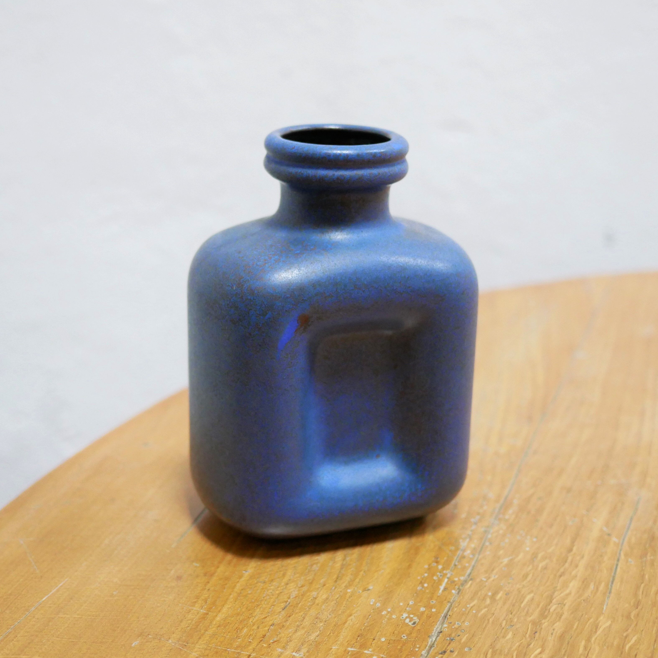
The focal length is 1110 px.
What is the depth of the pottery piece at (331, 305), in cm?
48.4
